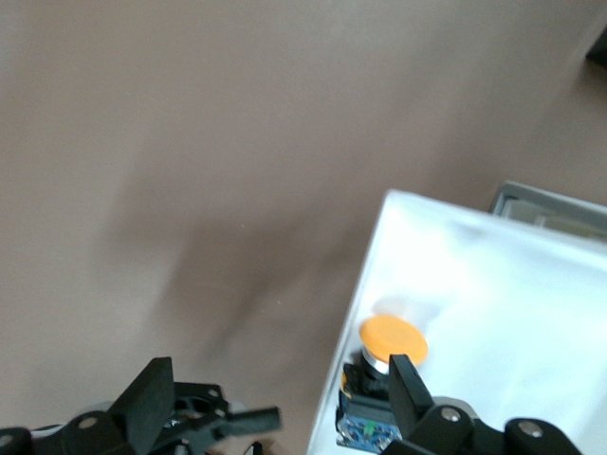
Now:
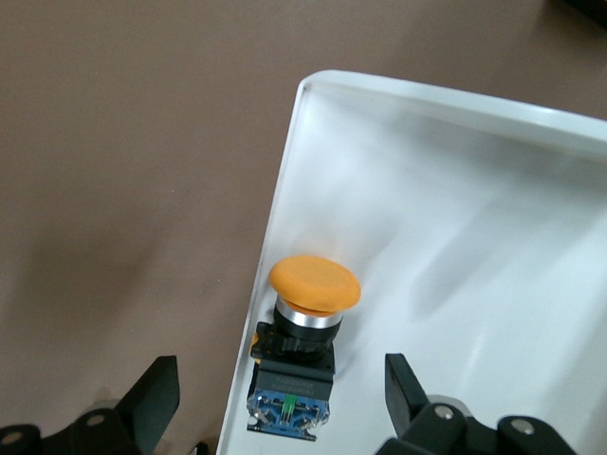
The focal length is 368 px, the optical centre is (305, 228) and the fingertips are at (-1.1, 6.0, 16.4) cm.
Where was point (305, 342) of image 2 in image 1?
[388, 384]
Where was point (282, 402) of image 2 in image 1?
[364, 425]
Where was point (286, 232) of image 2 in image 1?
[369, 297]
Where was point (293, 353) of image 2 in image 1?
[377, 392]
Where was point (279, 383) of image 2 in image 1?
[364, 412]
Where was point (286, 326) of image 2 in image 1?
[370, 371]
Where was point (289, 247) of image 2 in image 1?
[371, 309]
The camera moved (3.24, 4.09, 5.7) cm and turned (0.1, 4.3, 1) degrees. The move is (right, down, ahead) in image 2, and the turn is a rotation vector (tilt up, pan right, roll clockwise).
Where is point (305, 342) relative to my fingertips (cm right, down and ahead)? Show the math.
Same point in image 1: (388, 384)
Lens distortion: small
Corrected for the turn = (388, 384) rotated by (-0.1, -4.3, -1) degrees = (362, 381)
Shift in x = 362 - 305 = 57 px
Pixels from centre = 362 - 305 = 57 px
Depth = (focal length · move right - pixels from centre · move ahead) / shift = (368 · 3.24 - 57 · 5.7) / 57 = (1192.32 - 324.9) / 57 = 867.42 / 57 = 15.2 cm
Right of the camera = (x - centre x) · depth / focal length = (305 - 305) · 15.2 / 368 = 0.0 cm
Down from the camera = (y - centre y) · depth / focal length = (342 - 228) · 15.2 / 368 = 4.7 cm
From the fingertips = (right, down, depth) - fingertips = (0.0, 4.7, 15.2) - (-1.1, 6.0, 16.4) = (1.1, -1.3, -1.2) cm
Is that point where the fingertips would close? maybe
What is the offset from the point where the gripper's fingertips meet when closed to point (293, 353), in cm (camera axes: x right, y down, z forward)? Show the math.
Same point in image 1: (377, 392)
Lens distortion: small
Corrected for the turn = (377, 392) rotated by (-0.1, -4.3, -1) degrees = (352, 390)
Shift in x = 352 - 293 = 59 px
Pixels from centre = 352 - 305 = 47 px
Depth = (focal length · move right - pixels from centre · move ahead) / shift = (368 · 3.24 - 47 · 5.7) / 59 = (1192.32 - 267.9) / 59 = 924.42 / 59 = 15.7 cm
Right of the camera = (x - centre x) · depth / focal length = (293 - 305) · 15.7 / 368 = -0.5 cm
Down from the camera = (y - centre y) · depth / focal length = (353 - 228) · 15.7 / 368 = 5.3 cm
From the fingertips = (right, down, depth) - fingertips = (-0.5, 5.3, 15.7) - (-1.1, 6.0, 16.4) = (0.6, -0.7, -0.7) cm
Is that point where the fingertips would close? yes
